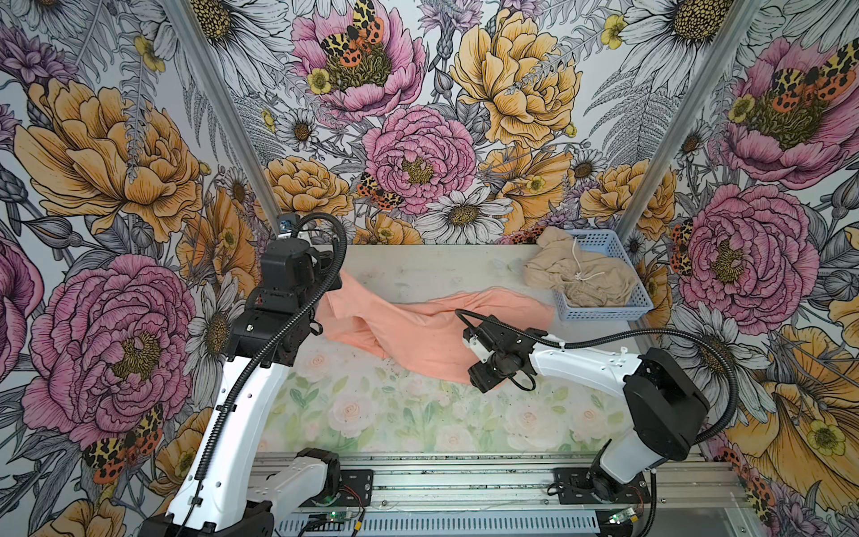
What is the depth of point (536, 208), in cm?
115.1
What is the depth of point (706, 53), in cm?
80.8
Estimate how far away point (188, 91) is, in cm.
76.5
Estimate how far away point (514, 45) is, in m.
0.800
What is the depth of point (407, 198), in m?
1.118
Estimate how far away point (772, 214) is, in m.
0.690
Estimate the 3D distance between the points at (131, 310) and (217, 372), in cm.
29.8
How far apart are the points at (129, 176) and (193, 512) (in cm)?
58.6
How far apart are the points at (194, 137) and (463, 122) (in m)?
0.659
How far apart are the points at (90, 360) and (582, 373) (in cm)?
79.7
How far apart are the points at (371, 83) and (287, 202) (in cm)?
49.2
